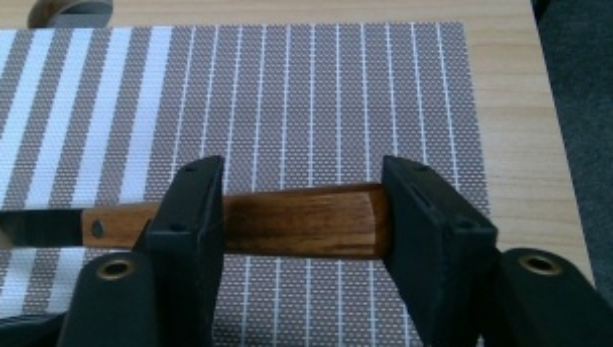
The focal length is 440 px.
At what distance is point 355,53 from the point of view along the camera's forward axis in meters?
0.225

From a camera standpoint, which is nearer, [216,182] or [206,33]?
[216,182]

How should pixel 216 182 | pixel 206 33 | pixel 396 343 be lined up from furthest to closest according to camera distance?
pixel 206 33
pixel 396 343
pixel 216 182

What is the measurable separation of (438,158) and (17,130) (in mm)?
206

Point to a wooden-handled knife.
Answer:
(138, 222)

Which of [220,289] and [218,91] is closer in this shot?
[220,289]

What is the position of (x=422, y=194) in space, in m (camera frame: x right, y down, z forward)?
(0.022, 0.004, 0.087)

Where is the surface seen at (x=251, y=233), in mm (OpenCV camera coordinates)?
(-14, 14, 107)

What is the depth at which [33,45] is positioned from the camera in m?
0.227

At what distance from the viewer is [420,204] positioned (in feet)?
0.277

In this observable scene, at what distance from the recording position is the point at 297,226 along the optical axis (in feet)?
0.334

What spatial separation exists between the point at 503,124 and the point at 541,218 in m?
0.046

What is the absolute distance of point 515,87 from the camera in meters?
0.219

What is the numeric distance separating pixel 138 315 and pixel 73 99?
19.2cm

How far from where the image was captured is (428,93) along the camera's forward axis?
0.217 m

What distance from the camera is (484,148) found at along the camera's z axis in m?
0.207

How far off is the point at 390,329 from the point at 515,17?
17.1 centimetres

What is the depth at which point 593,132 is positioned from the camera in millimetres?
928
